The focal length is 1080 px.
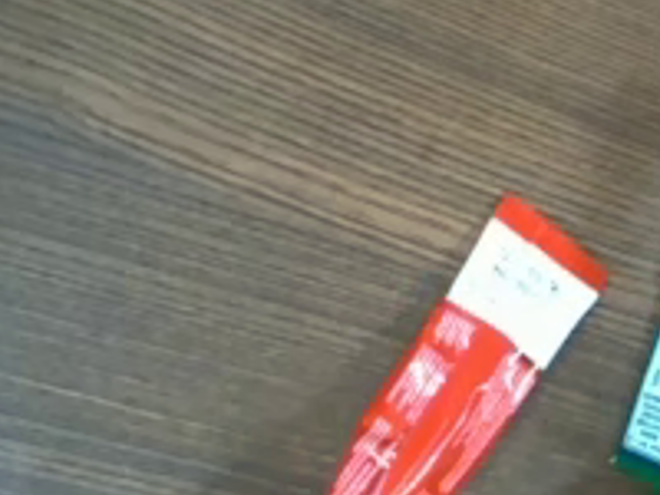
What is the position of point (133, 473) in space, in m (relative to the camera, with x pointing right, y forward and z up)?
(-0.044, 0.260, -0.051)

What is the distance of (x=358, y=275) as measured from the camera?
0.879 feet

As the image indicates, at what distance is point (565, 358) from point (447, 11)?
0.095 metres

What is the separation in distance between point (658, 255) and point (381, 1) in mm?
100

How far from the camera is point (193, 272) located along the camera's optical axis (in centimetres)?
26.2

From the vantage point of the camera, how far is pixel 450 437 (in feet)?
0.845

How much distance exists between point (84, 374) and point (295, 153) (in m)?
0.071

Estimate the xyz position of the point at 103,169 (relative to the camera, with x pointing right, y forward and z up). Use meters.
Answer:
(-0.052, 0.258, 0.019)

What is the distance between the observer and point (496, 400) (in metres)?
0.260

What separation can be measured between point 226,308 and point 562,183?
92mm

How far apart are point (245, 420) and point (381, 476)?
0.035m

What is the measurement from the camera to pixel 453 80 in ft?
0.893

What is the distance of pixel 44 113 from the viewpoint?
256mm

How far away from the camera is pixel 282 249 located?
0.869 ft

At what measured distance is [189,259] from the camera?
0.857 feet

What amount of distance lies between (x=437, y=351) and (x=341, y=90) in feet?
0.224

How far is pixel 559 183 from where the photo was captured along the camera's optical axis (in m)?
0.276

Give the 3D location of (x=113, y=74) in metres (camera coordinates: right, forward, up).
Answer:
(-0.051, 0.259, 0.042)
